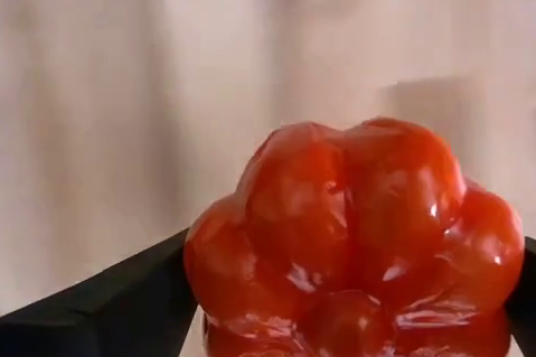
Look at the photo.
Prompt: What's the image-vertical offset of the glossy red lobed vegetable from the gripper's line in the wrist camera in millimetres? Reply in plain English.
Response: Just 23mm up.

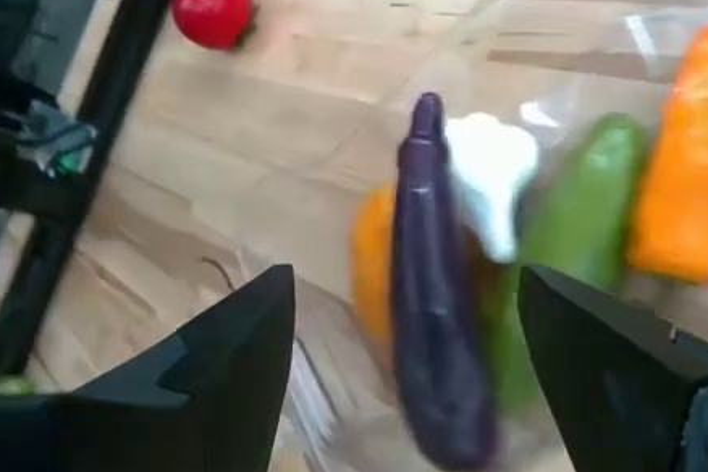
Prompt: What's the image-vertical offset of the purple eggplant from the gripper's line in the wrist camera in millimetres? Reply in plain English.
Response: Just 62mm down.

